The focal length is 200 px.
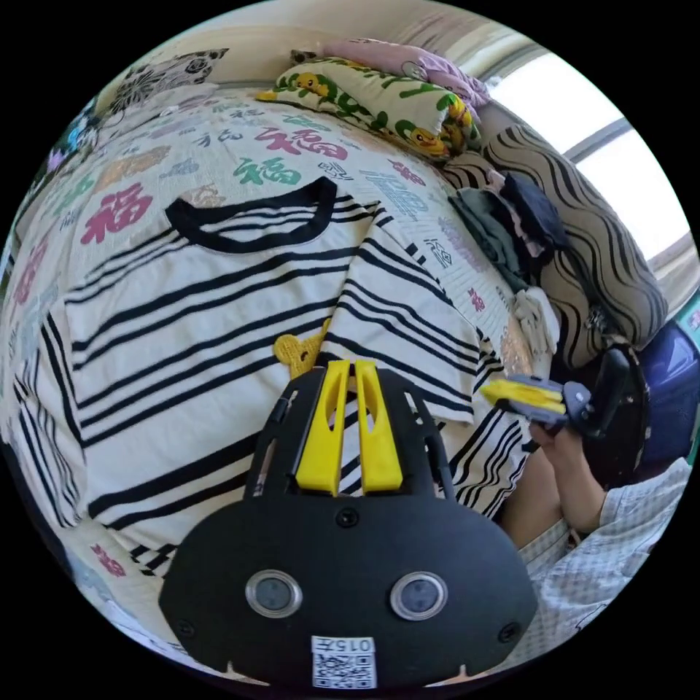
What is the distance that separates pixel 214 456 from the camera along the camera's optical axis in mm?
168

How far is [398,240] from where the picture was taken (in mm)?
354

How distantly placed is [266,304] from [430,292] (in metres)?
0.29

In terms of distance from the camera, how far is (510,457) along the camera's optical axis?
371 mm

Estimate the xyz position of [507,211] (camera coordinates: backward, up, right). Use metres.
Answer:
(-0.536, 0.575, 0.604)

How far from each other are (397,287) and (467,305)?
0.710 ft

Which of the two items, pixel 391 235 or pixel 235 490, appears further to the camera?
pixel 391 235

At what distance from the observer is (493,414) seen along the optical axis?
1.213 ft

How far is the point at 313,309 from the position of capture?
10.20 inches

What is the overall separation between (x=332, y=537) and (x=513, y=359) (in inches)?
25.37

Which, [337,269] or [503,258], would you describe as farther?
[503,258]

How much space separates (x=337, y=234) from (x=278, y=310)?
18.1cm

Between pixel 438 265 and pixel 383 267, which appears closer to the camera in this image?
pixel 383 267

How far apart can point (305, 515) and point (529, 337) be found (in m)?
0.84

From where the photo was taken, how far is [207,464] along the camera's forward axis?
16.1 cm

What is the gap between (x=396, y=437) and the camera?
7.6cm

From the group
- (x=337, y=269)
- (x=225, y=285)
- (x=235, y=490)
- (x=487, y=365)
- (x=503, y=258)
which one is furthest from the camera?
(x=503, y=258)

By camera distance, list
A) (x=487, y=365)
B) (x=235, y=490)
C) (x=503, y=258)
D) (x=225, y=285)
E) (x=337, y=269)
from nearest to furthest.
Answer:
(x=235, y=490), (x=225, y=285), (x=337, y=269), (x=487, y=365), (x=503, y=258)

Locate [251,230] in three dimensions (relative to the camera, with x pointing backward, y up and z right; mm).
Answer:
(-249, 190, -151)

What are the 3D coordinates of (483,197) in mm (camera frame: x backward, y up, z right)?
(-576, 656, 532)

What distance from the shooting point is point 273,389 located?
0.717 ft

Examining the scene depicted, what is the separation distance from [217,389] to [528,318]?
86.0 cm

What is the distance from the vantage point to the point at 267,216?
10.46 inches
